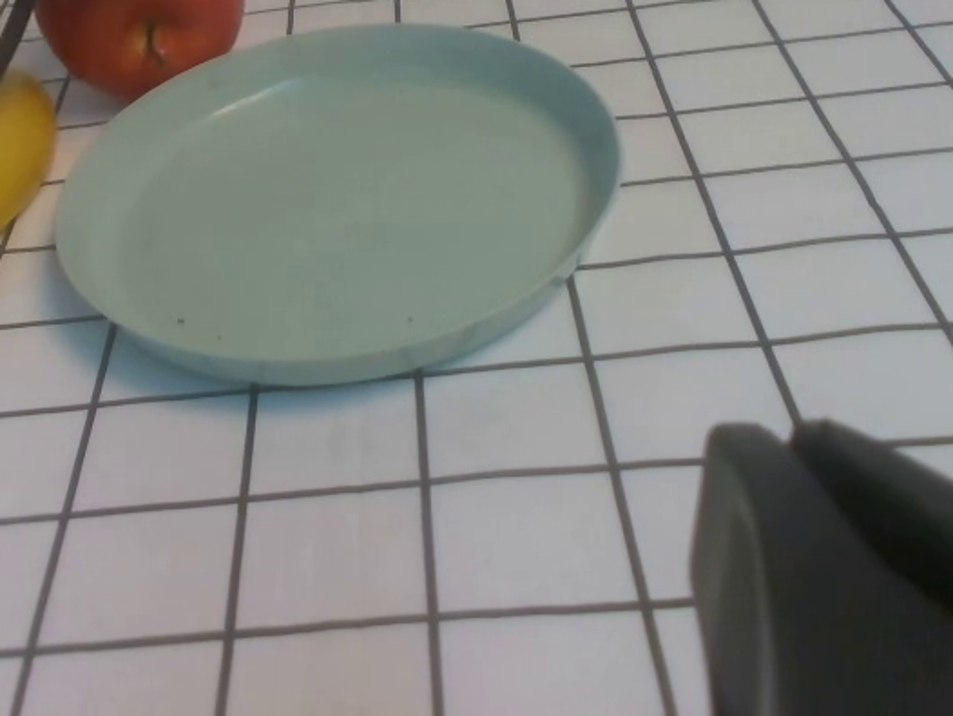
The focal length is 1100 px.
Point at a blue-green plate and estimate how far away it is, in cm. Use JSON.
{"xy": [339, 193], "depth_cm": 40.0}
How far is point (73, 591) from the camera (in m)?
0.29
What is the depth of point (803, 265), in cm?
34.8
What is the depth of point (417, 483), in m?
0.30
